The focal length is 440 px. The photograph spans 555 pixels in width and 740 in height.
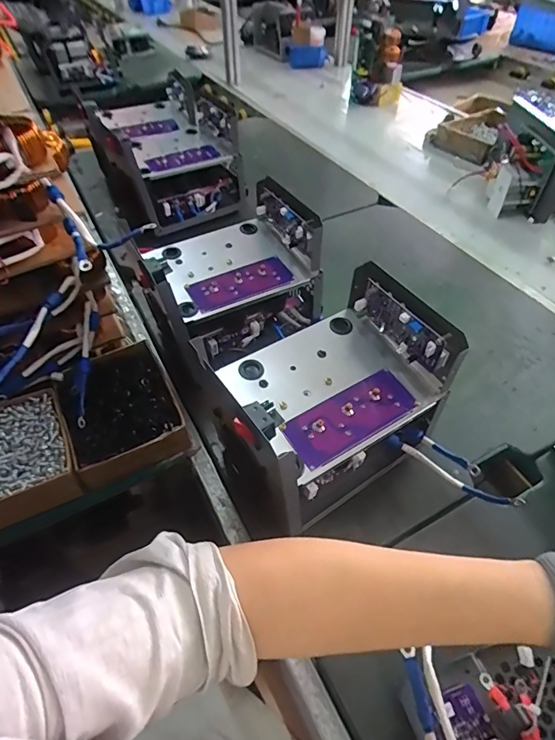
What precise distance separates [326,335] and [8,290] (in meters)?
0.37

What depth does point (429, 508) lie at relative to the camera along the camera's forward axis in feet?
1.60

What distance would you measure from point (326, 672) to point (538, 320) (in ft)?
1.99

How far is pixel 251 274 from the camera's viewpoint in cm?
58.0

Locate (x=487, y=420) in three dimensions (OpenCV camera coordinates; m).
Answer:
(0.272, 0.065, 0.565)

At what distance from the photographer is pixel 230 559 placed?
30.7 cm

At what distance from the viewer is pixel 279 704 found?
477 mm

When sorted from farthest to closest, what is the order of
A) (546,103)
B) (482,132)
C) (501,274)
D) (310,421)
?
1. (546,103)
2. (482,132)
3. (501,274)
4. (310,421)

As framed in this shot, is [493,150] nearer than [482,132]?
Yes

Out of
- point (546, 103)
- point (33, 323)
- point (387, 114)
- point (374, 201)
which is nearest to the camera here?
point (33, 323)

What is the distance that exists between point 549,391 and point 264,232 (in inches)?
18.14

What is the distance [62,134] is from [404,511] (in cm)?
156.4

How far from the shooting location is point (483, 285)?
77.0cm

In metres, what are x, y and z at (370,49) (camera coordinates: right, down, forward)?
(0.276, -0.953, 1.297)

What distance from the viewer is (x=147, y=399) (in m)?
0.57

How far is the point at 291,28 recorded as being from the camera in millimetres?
1617

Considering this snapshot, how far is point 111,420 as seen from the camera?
1.811 feet

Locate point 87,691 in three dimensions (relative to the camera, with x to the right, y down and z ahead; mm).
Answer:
(-97, 164, 222)

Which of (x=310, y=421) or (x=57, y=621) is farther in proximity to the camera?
(x=310, y=421)

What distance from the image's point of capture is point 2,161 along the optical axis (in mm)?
425

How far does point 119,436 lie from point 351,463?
0.936 feet

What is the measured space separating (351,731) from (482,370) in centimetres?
46.1

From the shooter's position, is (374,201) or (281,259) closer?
(281,259)
